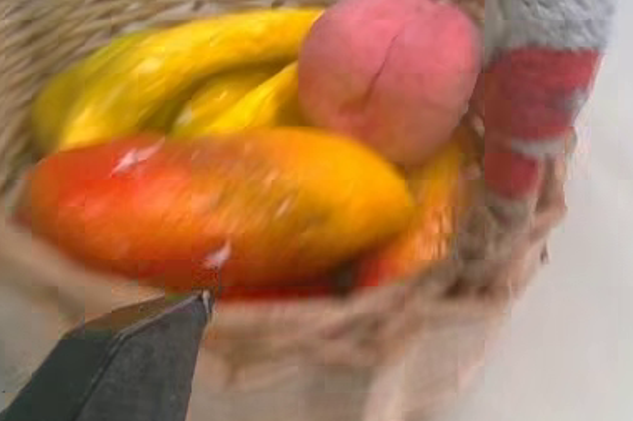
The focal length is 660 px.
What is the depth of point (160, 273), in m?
0.179
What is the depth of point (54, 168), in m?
0.181
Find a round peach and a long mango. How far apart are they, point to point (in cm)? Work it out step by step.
Round peach: at (390, 65), depth ≈ 21.8 cm
Long mango: at (222, 203), depth ≈ 18.3 cm
Difference in the image plane ≈ 6.7 cm
Depth difference = 21.8 - 18.3 = 3.5 cm
Distance = √(difference in the image plane² + depth difference²) = √(6.7² + 3.5²) = 7.6 cm
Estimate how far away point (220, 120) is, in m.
0.234
